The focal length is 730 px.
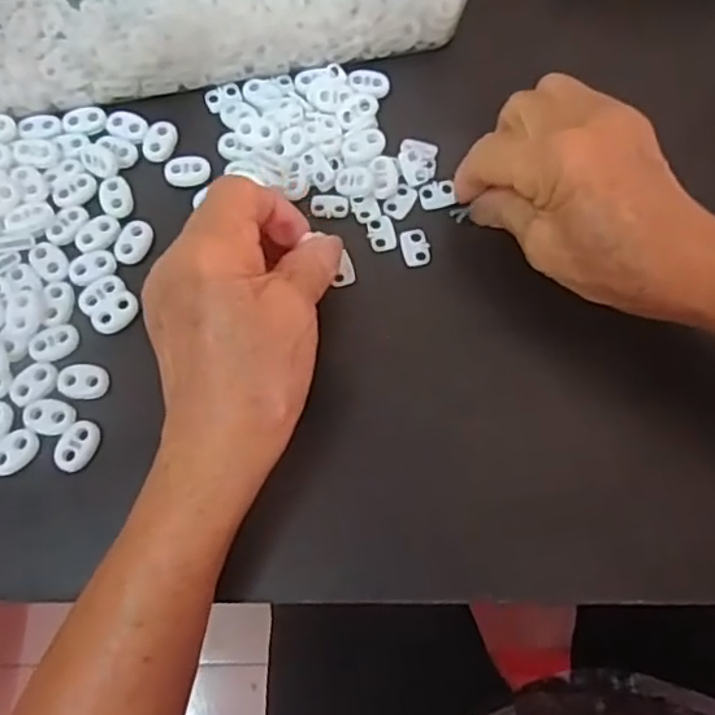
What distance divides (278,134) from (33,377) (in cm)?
16.4

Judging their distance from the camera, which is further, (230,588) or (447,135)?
(447,135)

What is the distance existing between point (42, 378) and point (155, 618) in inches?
5.22

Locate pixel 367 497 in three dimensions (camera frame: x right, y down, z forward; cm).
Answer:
(0.4, 6.1, 32.9)

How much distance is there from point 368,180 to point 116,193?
4.93 inches

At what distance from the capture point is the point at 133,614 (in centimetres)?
25.4

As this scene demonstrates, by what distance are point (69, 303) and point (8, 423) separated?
2.36 inches

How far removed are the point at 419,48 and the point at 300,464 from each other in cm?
23.0

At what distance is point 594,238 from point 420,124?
0.436 feet

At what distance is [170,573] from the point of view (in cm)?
25.3

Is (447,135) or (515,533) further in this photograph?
(447,135)

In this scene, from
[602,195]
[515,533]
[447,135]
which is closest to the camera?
[602,195]

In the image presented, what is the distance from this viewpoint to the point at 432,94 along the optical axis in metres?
0.38

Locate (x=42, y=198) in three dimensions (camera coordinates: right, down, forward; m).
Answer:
(-0.153, -0.078, 0.349)

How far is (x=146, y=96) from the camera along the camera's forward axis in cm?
37.3

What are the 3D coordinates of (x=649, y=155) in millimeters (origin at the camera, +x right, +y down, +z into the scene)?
(117, -82, 290)

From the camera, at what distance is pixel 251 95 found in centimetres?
37.5

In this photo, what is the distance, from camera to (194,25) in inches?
13.78

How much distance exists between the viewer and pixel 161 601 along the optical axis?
0.830ft

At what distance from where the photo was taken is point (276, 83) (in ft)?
1.24

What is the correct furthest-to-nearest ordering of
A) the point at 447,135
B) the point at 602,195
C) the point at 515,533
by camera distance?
the point at 447,135 → the point at 515,533 → the point at 602,195

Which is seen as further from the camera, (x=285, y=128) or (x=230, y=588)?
(x=285, y=128)

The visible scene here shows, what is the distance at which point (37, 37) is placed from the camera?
0.37m
